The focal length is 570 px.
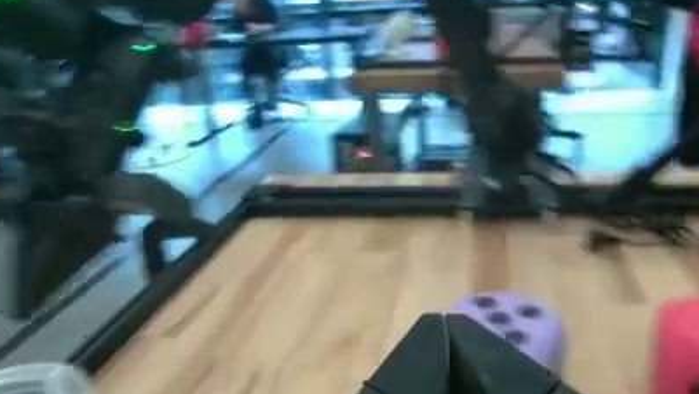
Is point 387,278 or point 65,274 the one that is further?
point 387,278

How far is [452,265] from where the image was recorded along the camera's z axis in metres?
0.62

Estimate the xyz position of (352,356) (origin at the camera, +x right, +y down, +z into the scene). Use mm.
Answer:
(4, 140, 488)

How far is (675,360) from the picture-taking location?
334 millimetres

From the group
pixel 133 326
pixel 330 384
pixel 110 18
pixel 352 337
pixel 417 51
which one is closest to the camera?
pixel 110 18

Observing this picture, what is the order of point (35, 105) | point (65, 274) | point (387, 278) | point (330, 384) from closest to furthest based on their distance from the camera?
1. point (35, 105)
2. point (65, 274)
3. point (330, 384)
4. point (387, 278)

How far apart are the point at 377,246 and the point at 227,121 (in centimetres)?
450.7

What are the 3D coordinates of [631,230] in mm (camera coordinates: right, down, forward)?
(340, 40, 652)

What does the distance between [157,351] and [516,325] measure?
336 millimetres

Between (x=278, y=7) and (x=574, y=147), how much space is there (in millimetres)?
2564

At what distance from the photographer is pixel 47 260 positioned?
0.36m

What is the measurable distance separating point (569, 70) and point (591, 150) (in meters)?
1.48

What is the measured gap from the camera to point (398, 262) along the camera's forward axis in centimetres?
64.7

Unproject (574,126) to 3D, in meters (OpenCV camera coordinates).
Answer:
(1.593, -0.499, 3.915)

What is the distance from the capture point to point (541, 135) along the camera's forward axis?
0.72 m

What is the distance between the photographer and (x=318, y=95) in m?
4.86

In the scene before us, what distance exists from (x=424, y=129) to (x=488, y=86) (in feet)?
8.28

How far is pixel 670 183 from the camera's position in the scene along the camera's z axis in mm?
729

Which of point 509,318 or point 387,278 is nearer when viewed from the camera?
point 509,318

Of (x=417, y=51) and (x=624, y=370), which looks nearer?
(x=624, y=370)

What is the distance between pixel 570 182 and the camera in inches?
29.89

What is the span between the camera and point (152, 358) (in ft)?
1.71

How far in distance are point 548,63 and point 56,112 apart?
185.4 cm
